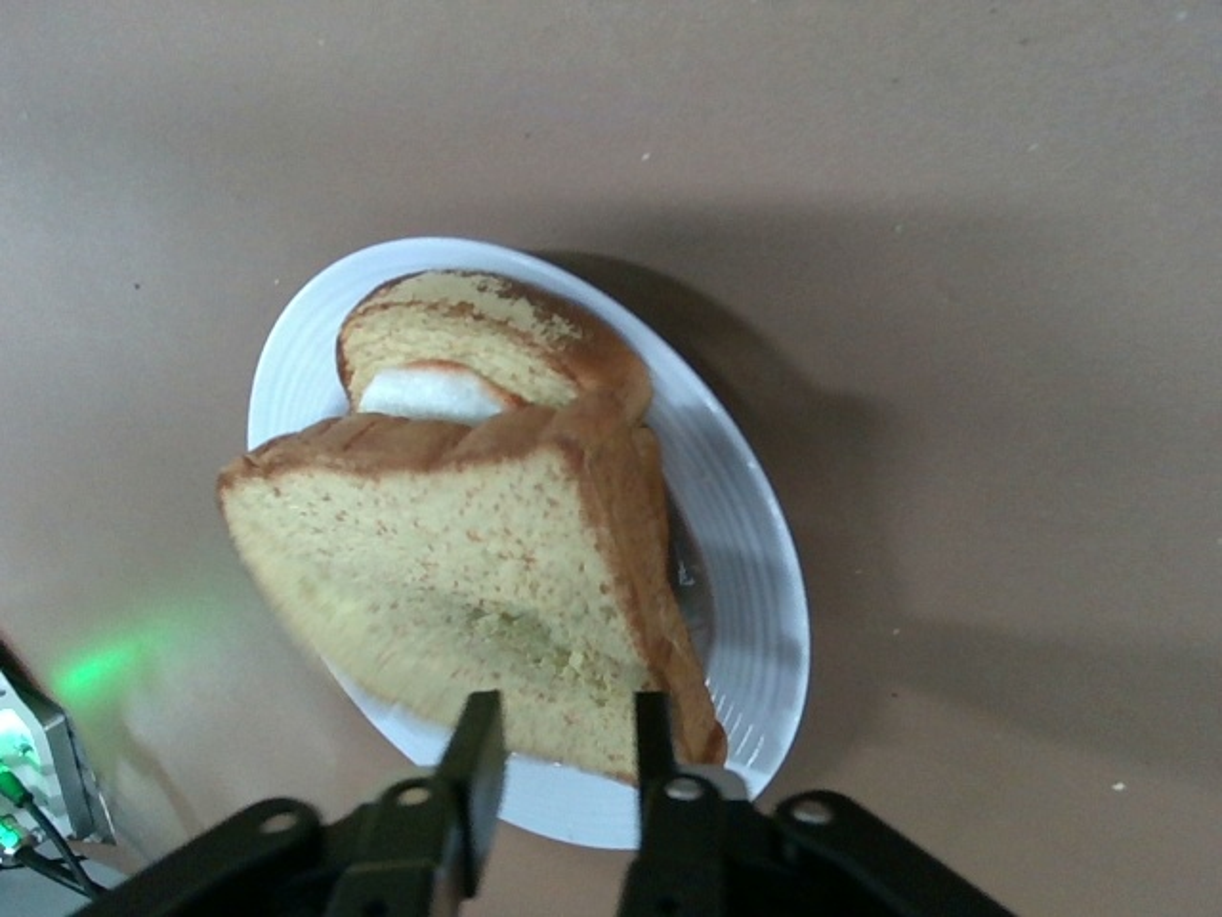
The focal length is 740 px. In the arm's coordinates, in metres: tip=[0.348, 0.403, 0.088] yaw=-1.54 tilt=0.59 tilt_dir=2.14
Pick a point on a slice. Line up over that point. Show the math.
Slice: pixel (447, 558)
Spot straight below the gripper: (615, 672)
Gap right in the image ≈ -0.049 m
Gap up in the image ≈ 0.020 m
Image right, in the arm's axes = (cos(yaw), sin(yaw)) = (cos(-1.54), sin(-1.54)) = (0.031, -1.000)
Image up, in the arm's axes = (-sin(yaw), cos(yaw)) = (1.000, 0.031)
Move = gap right × image right + gap up × image up = -0.049 × (0.031, -1.000) + 0.020 × (1.000, 0.031) = (0.018, 0.050) m
Target = tip + move = (0.348, 0.403) + (0.018, 0.050) = (0.366, 0.453) m
Distance to move = √(0.018² + 0.050²) = 0.053 m
Lined up already (within 0.02 m)? 0.053 ≥ 0.02, so no
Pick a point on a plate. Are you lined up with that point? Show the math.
Plate: pixel (736, 558)
Spot straight below the gripper: (615, 672)
Gap right in the image ≈ 0.016 m
Gap up in the image ≈ 0.018 m
Image right, in the arm's axes = (cos(yaw), sin(yaw)) = (cos(-1.54), sin(-1.54)) = (0.031, -1.000)
Image up, in the arm's axes = (-sin(yaw), cos(yaw)) = (1.000, 0.031)
Move = gap right × image right + gap up × image up = 0.016 × (0.031, -1.000) + 0.018 × (1.000, 0.031) = (0.018, -0.015) m
Target = tip + move = (0.348, 0.403) + (0.018, -0.015) = (0.366, 0.388) m
Distance to move = √(0.018² + (-0.015)²) = 0.023 m
Lined up (within 0.02 m)? 0.023 ≥ 0.02, so no
